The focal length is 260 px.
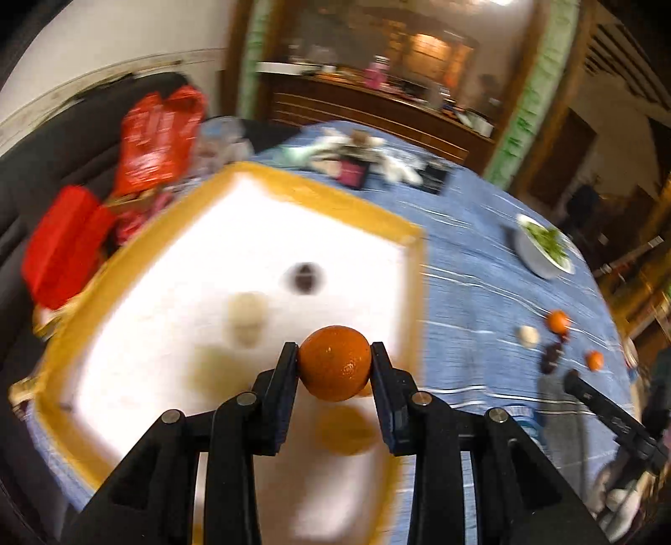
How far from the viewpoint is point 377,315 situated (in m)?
0.226

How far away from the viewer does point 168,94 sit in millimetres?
497

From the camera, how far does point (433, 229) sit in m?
0.343

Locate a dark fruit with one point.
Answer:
(304, 278)

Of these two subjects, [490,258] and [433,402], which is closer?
[433,402]

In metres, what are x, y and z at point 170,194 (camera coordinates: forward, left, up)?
(0.591, 0.463, 0.248)

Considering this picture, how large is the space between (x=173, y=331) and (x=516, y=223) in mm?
632

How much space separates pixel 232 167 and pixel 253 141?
0.807 m

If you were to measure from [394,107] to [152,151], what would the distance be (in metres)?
0.968

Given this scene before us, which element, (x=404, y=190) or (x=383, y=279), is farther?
(x=404, y=190)

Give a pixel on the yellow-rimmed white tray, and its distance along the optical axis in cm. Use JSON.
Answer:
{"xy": [327, 197], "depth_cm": 27.2}

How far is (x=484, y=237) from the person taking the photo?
1.237 ft

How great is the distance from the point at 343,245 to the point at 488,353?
193 millimetres

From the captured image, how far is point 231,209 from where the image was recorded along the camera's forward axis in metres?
0.262

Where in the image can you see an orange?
[348, 428]

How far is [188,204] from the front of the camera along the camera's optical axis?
207 millimetres

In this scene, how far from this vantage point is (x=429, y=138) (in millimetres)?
991

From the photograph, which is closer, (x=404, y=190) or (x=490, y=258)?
(x=490, y=258)

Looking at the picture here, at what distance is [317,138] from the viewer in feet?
1.568

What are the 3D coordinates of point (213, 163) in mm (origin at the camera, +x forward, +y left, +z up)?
(731, 405, 398)
